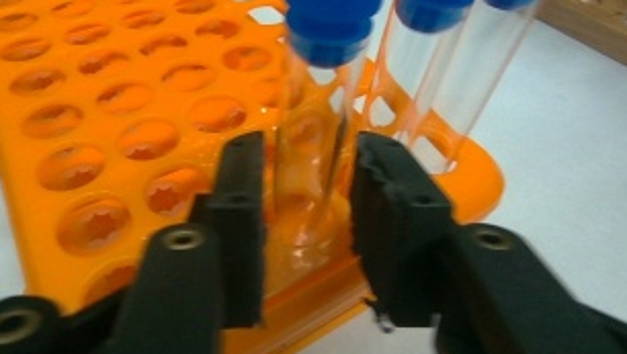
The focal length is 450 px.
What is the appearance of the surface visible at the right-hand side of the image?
A plain, pale white surface
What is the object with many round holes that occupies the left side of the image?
An orange test tube rack
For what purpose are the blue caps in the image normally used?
Sealing the tubes
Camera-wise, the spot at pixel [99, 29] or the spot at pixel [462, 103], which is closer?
the spot at pixel [462, 103]
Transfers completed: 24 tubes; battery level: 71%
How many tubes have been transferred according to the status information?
24 tubes
